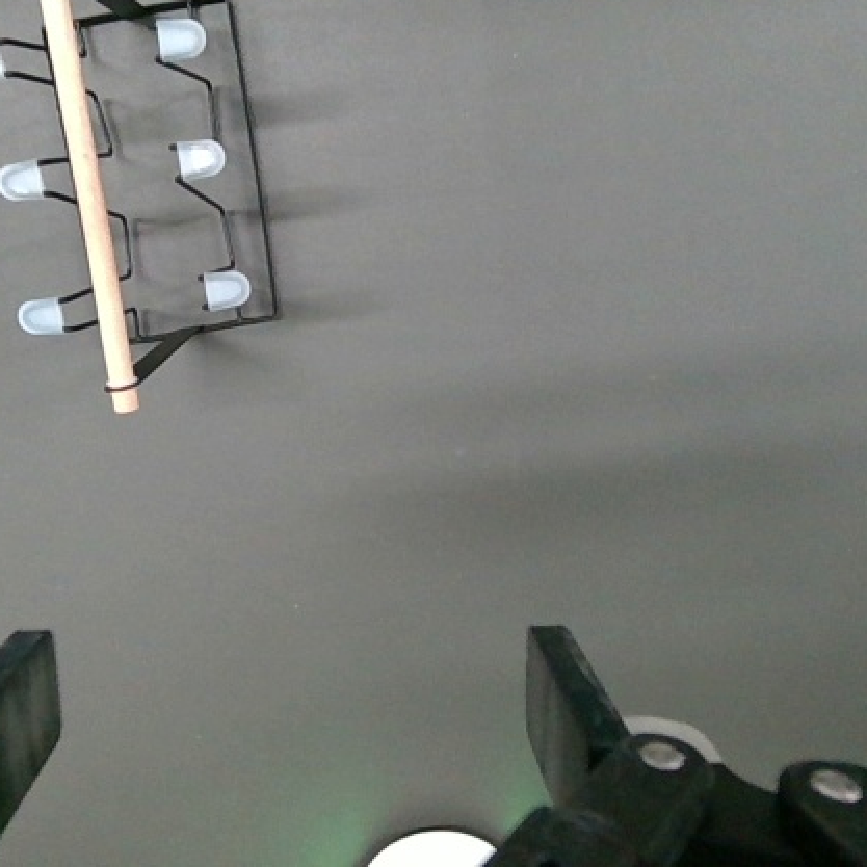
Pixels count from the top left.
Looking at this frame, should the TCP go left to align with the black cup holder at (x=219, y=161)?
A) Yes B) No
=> A
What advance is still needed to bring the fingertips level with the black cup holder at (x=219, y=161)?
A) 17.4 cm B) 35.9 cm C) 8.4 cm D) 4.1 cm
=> B
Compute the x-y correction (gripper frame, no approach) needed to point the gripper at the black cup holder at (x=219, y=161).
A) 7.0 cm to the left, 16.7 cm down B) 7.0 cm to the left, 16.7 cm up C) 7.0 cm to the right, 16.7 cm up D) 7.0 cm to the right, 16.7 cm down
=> B
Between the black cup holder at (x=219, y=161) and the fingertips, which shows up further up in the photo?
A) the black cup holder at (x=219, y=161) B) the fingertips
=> A
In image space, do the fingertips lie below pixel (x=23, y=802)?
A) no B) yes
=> A
